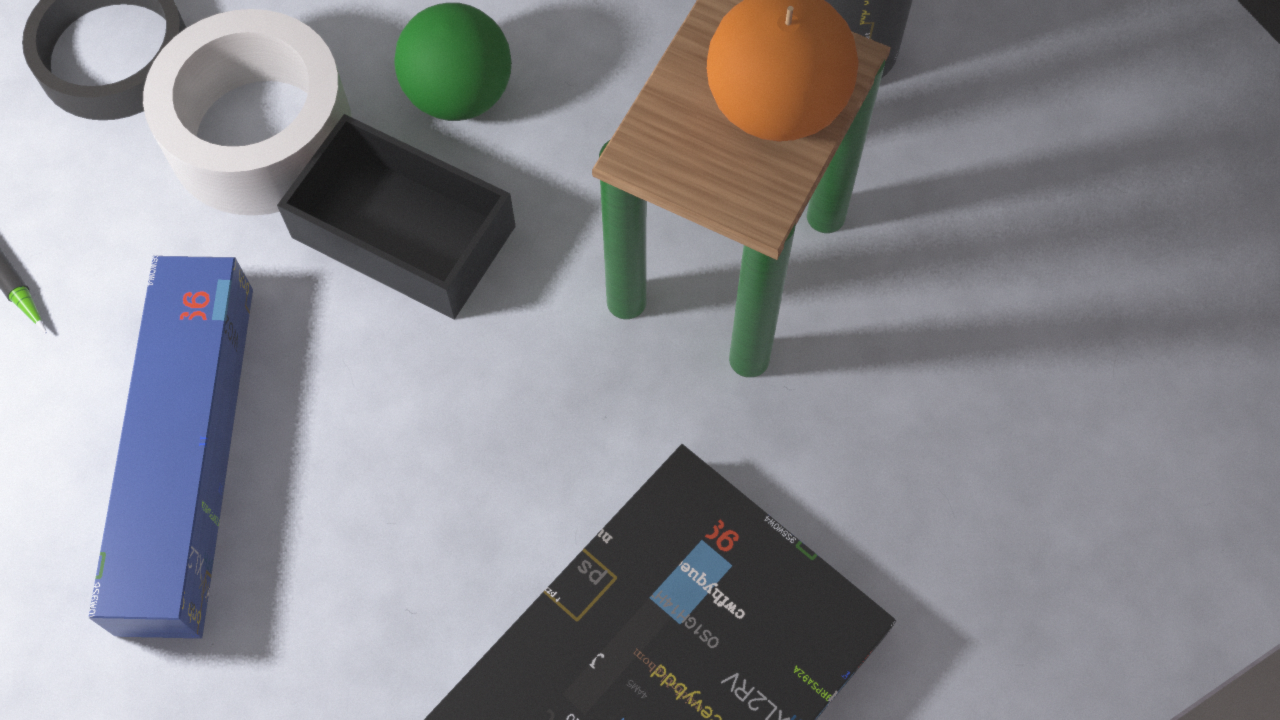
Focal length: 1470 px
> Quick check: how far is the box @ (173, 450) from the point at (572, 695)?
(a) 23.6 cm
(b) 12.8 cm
a
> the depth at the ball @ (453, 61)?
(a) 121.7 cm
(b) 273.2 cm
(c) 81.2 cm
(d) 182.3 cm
c
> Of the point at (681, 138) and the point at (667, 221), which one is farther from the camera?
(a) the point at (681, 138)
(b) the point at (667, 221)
b
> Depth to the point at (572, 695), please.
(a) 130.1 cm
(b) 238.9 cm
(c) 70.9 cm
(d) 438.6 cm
c
